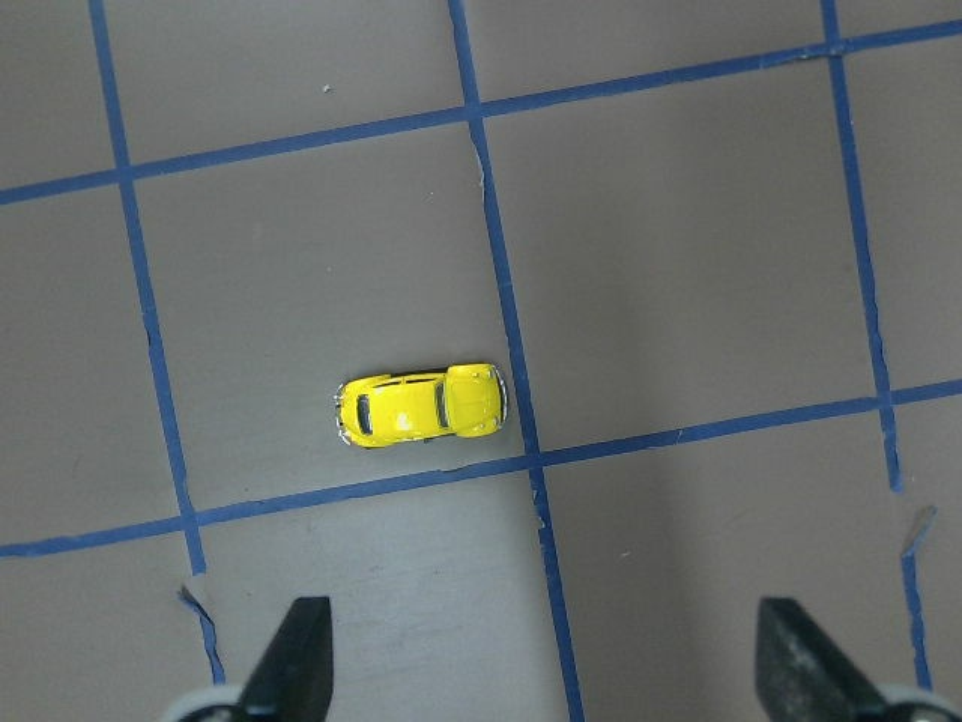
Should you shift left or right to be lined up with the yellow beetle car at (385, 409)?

left

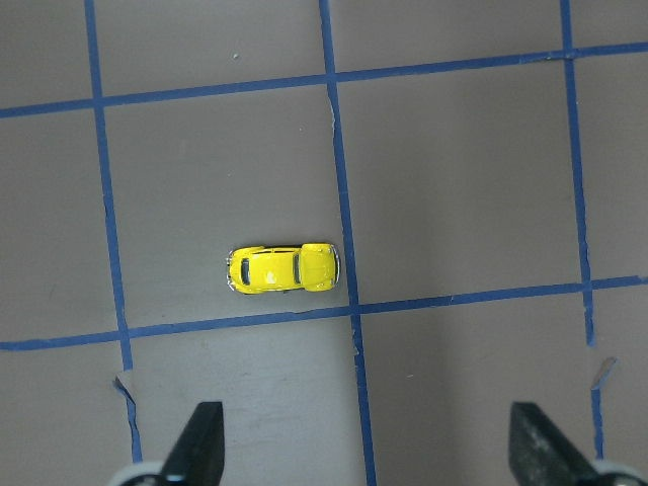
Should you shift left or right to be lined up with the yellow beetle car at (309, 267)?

left

